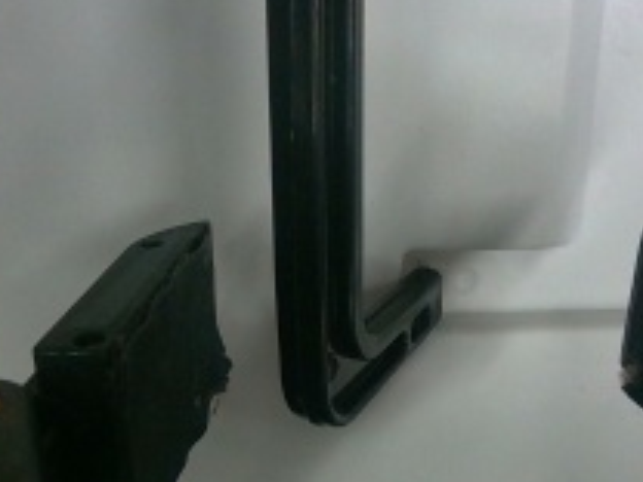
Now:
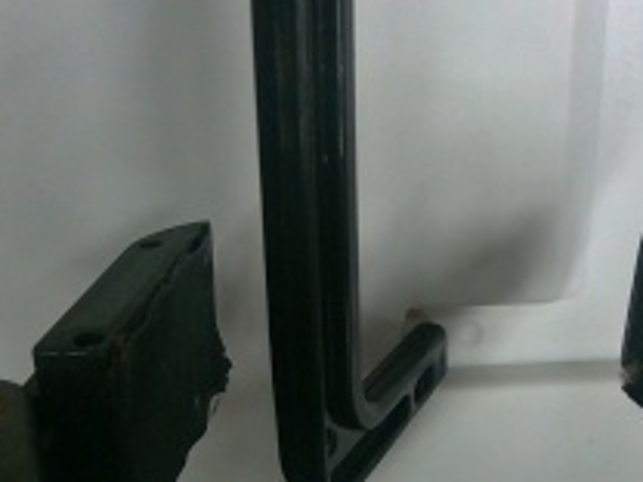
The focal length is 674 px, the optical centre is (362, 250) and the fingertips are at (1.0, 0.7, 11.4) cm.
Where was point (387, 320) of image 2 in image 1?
[387, 263]
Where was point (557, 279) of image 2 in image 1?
[551, 230]
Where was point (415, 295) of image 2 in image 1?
[414, 243]
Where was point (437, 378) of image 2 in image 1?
[433, 321]
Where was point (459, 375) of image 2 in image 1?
[453, 320]
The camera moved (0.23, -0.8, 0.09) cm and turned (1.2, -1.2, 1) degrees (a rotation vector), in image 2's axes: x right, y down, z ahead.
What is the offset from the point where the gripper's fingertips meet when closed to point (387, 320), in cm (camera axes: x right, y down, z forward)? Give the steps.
In image 1: (387, 263)
Lens distortion: small
With the camera's turn undone = (387, 263) rotated by (-1.2, 1.2, -1) degrees = (402, 277)
Shift in y = 277 - 320 = -43 px
Pixels from centre = 277 - 250 = 27 px
Depth = (focal length * move down - pixels from centre * move ahead) / shift = (674 * (-0.8) - 27 * 0.09) / (-43) = (-539.2 - 2.43) / (-43) = -541.63 / (-43) = 12.6 cm
Right of the camera = (x - centre x) * depth / focal length = (387 - 362) * 12.6 / 674 = 0.5 cm
Down from the camera = (y - centre y) * depth / focal length = (320 - 250) * 12.6 / 674 = 1.3 cm
From the fingertips = (right, down, depth) - fingertips = (0.5, 1.3, 12.6) - (1.0, 0.7, 11.4) = (-0.5, 0.6, 1.2) cm
Would closing now pinch that exact spot? maybe
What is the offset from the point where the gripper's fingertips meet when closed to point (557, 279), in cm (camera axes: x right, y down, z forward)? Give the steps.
In image 1: (551, 230)
Lens distortion: small
With the camera's turn undone = (551, 230) rotated by (-1.2, 1.2, -1) degrees = (566, 241)
Shift in y = 241 - 279 = -38 px
Pixels from centre = 241 - 250 = -9 px
Depth = (focal length * move down - pixels from centre * move ahead) / shift = (674 * (-0.8) - (-9) * 0.09) / (-38) = (-539.2 - (-0.81)) / (-38) = -538.39 / (-38) = 14.2 cm
Right of the camera = (x - centre x) * depth / focal length = (557 - 362) * 14.2 / 674 = 4.1 cm
Down from the camera = (y - centre y) * depth / focal length = (279 - 250) * 14.2 / 674 = 0.6 cm
From the fingertips = (right, down, depth) - fingertips = (4.1, 0.6, 14.2) - (1.0, 0.7, 11.4) = (3.1, -0.1, 2.8) cm
Would closing now pinch that exact spot? no
